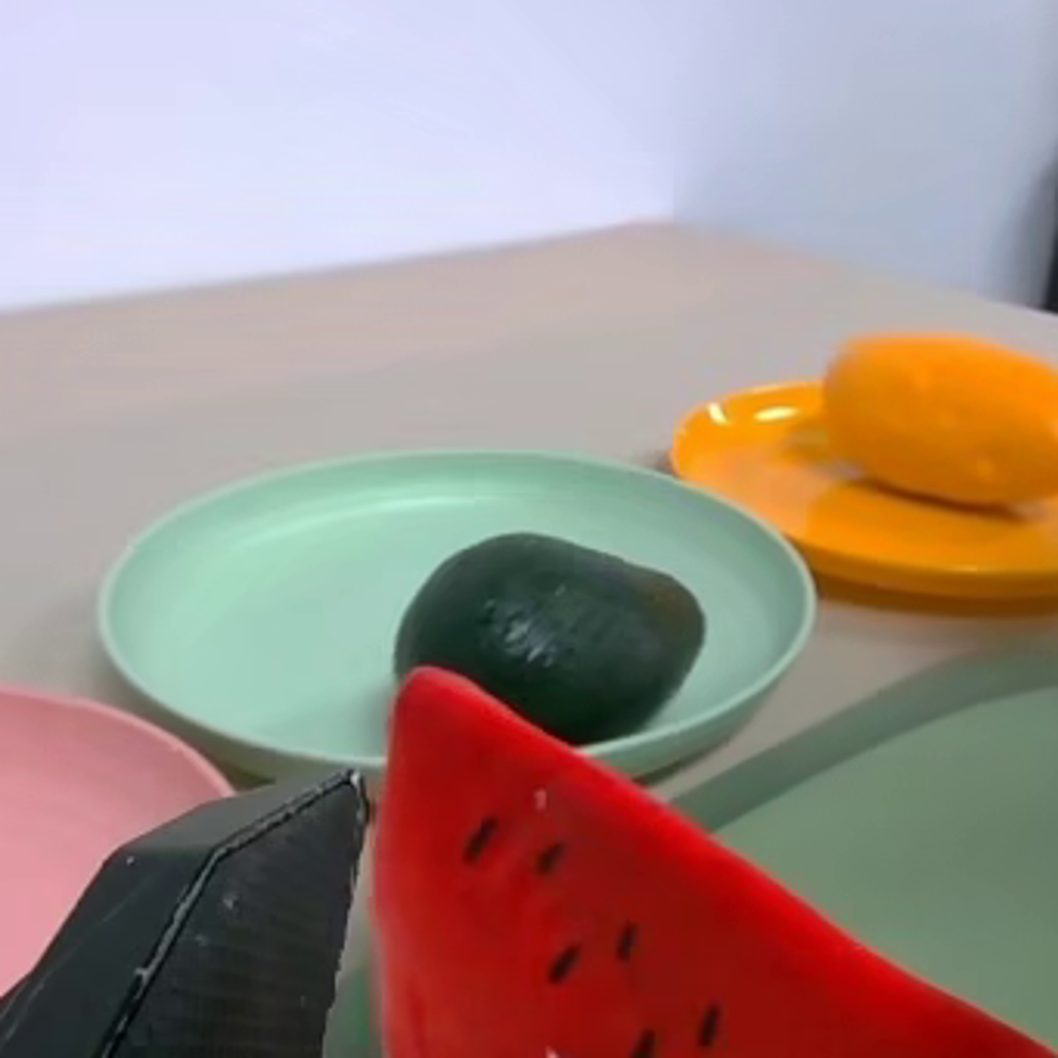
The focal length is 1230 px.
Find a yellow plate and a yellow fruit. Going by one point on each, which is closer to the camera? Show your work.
Yellow plate: pixel (752, 448), depth ≈ 48.2 cm
Yellow fruit: pixel (944, 417), depth ≈ 42.2 cm
Depths: 42.2 < 48.2
Closer to the camera: yellow fruit
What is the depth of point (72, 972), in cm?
6.6
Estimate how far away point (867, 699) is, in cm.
33.1
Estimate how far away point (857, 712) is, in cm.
32.4
